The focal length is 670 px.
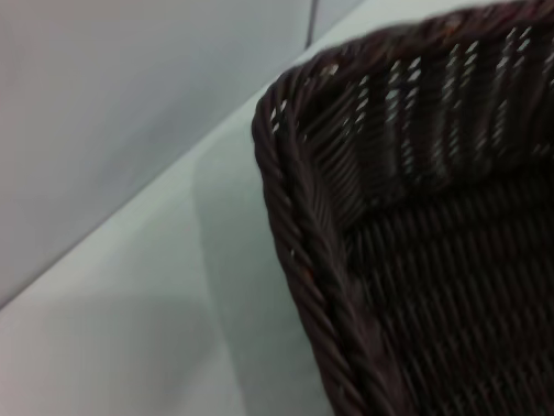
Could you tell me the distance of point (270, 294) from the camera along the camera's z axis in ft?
1.574

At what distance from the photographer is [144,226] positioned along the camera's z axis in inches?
19.59

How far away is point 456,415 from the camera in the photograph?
449 millimetres

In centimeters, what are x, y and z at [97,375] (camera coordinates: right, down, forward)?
(-12.0, 11.2, 44.3)

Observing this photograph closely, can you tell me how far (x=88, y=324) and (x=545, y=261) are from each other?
1.095ft

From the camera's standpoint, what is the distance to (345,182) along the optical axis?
478mm

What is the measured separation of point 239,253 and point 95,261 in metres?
0.105

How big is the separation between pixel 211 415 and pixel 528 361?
0.219 metres

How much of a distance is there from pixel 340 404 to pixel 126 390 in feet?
0.579

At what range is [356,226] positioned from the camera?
502 millimetres

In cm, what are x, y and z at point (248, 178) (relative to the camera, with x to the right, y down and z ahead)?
(-2.2, -2.3, 52.4)

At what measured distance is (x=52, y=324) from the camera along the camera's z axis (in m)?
0.459

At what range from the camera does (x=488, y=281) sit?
49.5cm

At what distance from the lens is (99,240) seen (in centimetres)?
48.8

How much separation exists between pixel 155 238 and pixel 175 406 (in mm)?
124

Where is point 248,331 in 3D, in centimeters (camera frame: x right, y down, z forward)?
(-2.0, 8.6, 46.5)

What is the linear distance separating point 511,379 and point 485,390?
0.068ft

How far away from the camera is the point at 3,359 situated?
44.6cm
